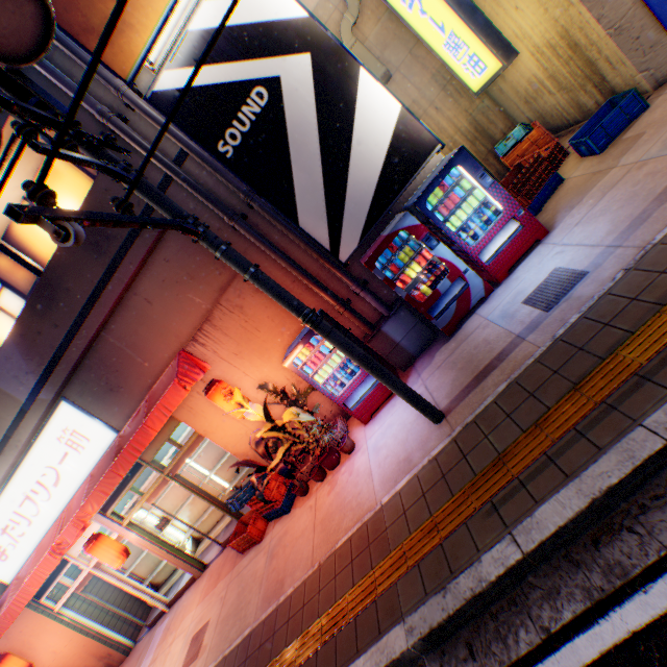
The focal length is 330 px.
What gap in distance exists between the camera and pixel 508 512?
3053mm

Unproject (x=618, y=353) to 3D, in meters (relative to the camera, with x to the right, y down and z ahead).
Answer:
(2.70, 0.19, 3.16)

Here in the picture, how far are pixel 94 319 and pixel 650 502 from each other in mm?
8597

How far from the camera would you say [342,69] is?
5473 mm

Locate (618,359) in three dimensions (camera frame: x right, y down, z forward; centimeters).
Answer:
(266, 24, 311)

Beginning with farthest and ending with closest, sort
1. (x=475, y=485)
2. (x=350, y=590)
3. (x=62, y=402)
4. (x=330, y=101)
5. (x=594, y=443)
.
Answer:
(x=62, y=402), (x=330, y=101), (x=350, y=590), (x=475, y=485), (x=594, y=443)

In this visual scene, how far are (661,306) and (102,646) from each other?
14799 mm

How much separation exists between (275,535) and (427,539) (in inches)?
169

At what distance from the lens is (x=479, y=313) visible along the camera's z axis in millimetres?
5754

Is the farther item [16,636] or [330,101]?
[16,636]

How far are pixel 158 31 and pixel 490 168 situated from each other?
8.20 metres

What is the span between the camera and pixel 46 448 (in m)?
7.96

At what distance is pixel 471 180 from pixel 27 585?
12463 mm

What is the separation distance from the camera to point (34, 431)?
776 centimetres

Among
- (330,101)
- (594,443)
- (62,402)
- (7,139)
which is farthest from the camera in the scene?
(62,402)

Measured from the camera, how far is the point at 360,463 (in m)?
5.83

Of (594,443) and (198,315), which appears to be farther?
(198,315)

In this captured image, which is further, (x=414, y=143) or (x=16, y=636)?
(x=16, y=636)

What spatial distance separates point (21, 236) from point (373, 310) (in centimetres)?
791

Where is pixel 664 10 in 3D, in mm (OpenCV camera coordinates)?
(4899, -4775, 4938)

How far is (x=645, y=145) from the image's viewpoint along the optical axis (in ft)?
16.2

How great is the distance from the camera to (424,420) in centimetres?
506

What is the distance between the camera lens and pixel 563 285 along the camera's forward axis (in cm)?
444
